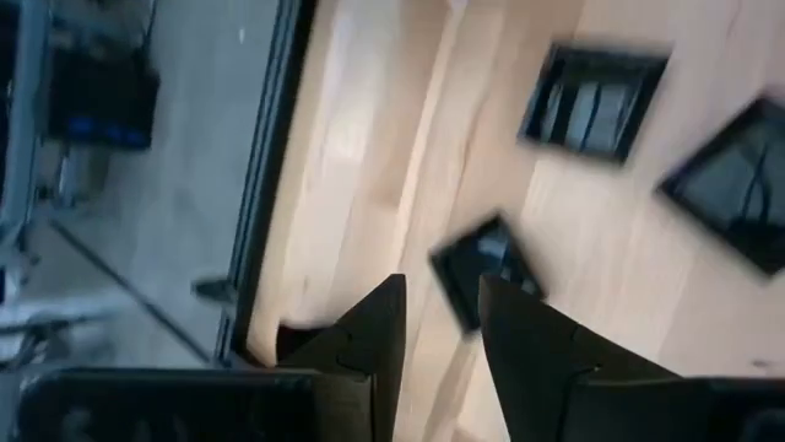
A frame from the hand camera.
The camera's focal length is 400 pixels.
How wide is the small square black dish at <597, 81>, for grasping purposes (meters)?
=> Roughly 0.063 meters
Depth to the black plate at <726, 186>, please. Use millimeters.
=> Roughly 197 millimeters
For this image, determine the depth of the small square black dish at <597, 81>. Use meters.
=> Roughly 0.230 meters
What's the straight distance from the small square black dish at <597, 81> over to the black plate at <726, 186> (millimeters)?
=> Roughly 87 millimeters
